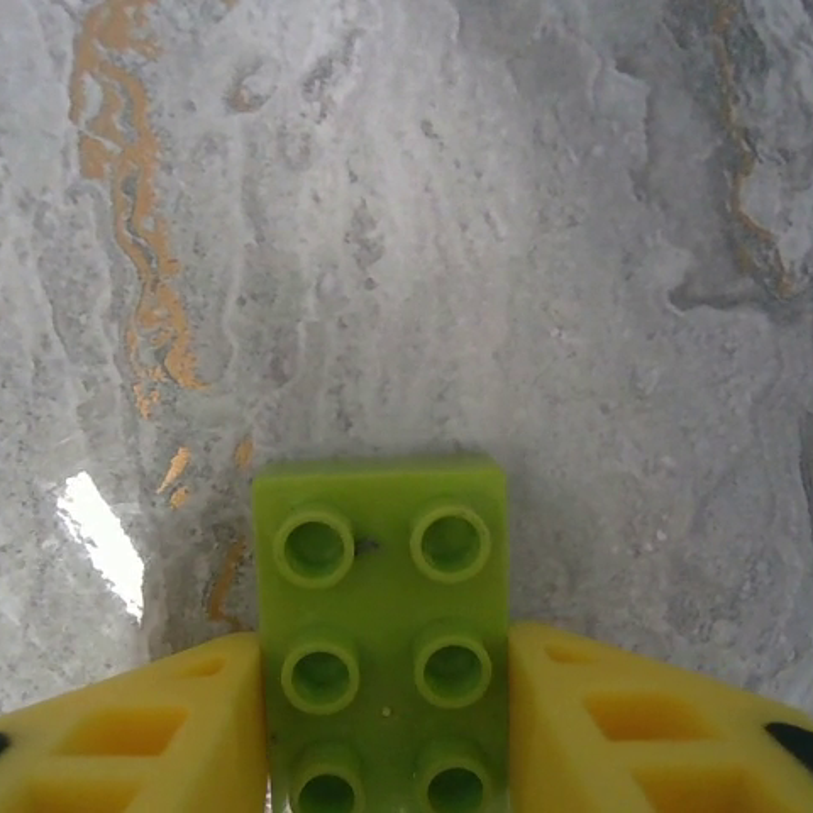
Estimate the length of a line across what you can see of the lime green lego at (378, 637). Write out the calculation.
True size ≈ 3.1 cm
Edges: (262, 641), (506, 633)
Size in the image = √((506 − 262)² + (641 − 633)²) = 244 px
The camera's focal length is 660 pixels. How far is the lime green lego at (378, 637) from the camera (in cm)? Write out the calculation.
Depth = focal length × true size ÷ size in the image = 660 × 3.1 ÷ 244 = 8.4 cm
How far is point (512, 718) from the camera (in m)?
0.084
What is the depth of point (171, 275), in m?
0.086
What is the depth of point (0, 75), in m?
0.082
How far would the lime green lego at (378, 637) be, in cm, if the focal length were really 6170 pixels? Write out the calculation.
Depth = focal length × true size ÷ size in the image = 6170 × 3.1 ÷ 244 = 78.4 cm
